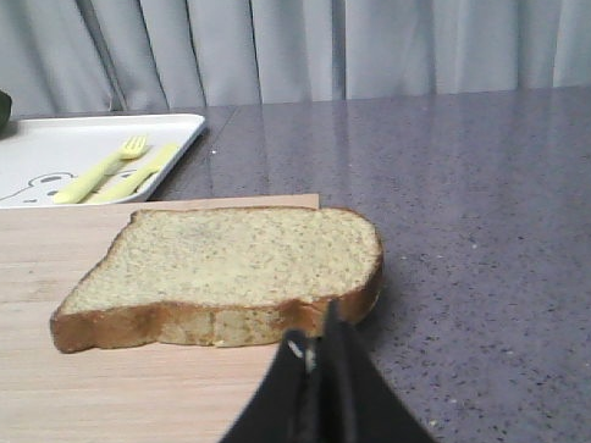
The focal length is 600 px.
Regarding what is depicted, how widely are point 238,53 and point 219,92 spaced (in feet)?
0.185

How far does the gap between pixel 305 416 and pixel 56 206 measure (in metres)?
0.384

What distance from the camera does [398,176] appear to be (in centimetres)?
48.7

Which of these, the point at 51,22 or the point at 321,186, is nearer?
the point at 321,186

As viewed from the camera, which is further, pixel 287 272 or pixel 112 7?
pixel 112 7

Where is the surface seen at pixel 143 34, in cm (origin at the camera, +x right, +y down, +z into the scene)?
(-18.8, -23.1, 74.6)

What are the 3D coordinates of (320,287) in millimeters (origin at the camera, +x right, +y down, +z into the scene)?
(11, 29, 263)

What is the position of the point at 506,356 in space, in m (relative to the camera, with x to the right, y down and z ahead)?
(0.092, 0.059, 0.264)

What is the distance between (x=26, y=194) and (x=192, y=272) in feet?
0.898

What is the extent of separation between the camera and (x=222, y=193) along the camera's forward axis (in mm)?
479

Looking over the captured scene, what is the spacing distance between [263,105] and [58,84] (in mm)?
265

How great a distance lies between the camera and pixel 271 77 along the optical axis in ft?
2.481

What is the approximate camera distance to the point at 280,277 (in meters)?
0.274

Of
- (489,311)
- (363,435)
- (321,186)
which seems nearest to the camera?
(363,435)

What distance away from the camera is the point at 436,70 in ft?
2.451

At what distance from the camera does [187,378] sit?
0.243m

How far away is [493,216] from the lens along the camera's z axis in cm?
40.1

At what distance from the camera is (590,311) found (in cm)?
29.1

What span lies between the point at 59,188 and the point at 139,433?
0.334 metres

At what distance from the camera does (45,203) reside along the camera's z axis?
0.475m

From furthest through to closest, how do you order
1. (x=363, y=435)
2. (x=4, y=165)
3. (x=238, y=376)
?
(x=4, y=165)
(x=238, y=376)
(x=363, y=435)

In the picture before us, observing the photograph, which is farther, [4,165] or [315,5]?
[315,5]

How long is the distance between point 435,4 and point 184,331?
0.581 m
